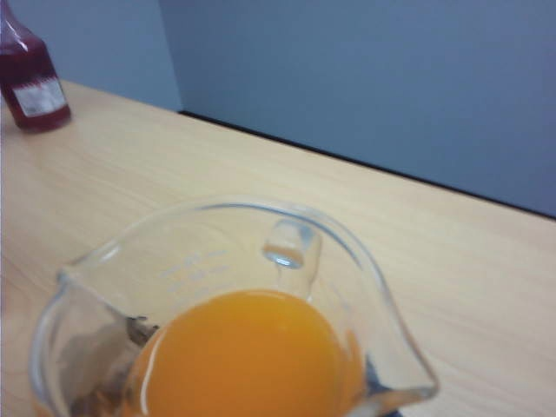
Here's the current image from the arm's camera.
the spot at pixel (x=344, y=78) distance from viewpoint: 1.58 meters
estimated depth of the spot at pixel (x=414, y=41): 1.35 meters
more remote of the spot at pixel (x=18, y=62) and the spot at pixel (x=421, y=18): the spot at pixel (x=421, y=18)
